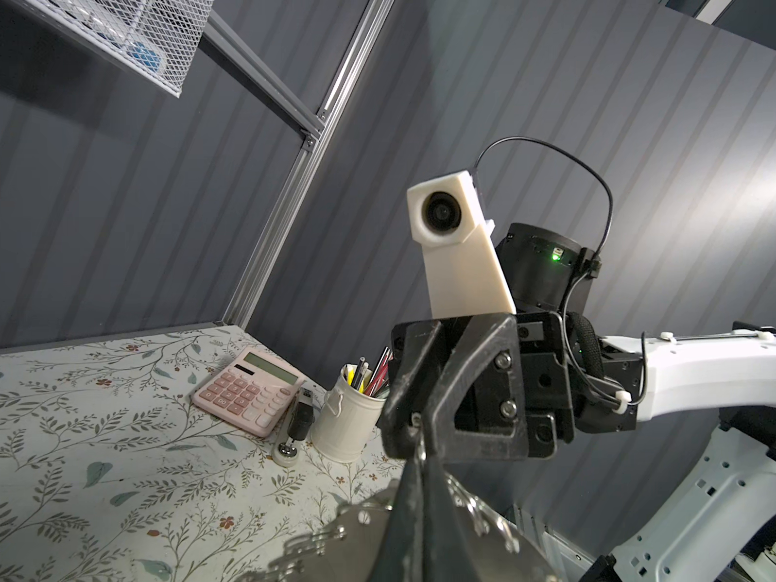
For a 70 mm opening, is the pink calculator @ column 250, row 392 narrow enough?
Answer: no
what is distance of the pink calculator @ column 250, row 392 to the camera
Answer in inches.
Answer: 20.6 in, roughly.
